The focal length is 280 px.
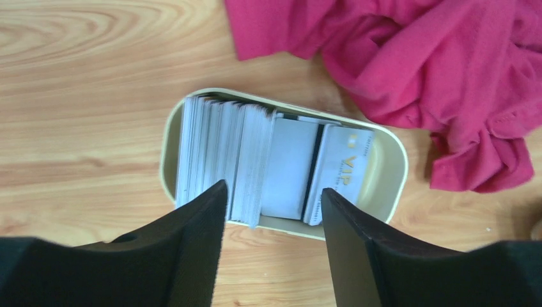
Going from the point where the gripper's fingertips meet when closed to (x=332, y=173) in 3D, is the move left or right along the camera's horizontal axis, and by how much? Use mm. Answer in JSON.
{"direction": "right", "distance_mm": 48}

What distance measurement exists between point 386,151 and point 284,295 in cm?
18.5

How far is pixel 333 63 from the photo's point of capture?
0.702 ft

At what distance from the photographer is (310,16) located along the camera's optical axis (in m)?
0.194

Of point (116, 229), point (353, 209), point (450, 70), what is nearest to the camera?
point (353, 209)

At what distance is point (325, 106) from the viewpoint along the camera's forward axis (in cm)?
24.5

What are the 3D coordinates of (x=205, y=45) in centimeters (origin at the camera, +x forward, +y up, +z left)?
(22.8, 9.2, 5.8)

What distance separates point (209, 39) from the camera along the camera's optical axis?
0.745 ft

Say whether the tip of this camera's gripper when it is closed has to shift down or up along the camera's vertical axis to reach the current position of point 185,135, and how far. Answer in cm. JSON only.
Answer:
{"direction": "up", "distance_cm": 3.3}

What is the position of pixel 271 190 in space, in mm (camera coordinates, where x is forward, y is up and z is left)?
(235, -29, 3)

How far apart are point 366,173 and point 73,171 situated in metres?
0.266

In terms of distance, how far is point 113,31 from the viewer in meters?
0.222

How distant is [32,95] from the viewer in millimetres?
231

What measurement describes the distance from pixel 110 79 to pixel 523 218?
16.55 inches

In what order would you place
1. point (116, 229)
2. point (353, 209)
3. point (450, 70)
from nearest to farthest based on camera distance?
point (353, 209) → point (450, 70) → point (116, 229)

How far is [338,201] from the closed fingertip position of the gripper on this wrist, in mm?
41

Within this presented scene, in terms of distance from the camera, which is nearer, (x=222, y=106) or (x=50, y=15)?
(x=222, y=106)

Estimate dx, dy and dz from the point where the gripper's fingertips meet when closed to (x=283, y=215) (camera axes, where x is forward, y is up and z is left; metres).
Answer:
(0.090, -0.033, -0.007)

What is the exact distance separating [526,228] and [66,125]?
460 mm

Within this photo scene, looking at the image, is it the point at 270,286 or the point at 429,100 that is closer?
the point at 429,100

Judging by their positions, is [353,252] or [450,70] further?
[450,70]

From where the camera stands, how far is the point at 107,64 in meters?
0.228

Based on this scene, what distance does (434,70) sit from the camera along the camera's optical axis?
18.2 centimetres

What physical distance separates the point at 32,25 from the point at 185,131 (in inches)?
6.39

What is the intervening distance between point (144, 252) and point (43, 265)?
0.025 meters

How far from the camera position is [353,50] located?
211 mm

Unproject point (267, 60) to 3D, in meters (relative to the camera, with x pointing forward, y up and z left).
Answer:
(0.233, 0.081, 0.007)
